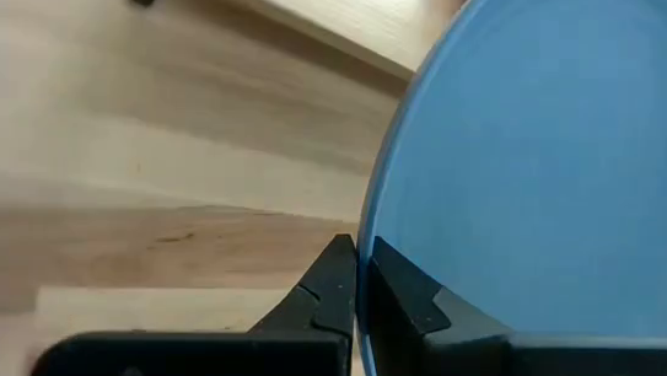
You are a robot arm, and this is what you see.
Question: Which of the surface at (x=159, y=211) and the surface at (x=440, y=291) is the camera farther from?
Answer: the surface at (x=159, y=211)

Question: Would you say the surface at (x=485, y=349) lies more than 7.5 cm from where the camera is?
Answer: nope

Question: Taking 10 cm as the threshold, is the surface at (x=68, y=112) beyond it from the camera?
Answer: yep

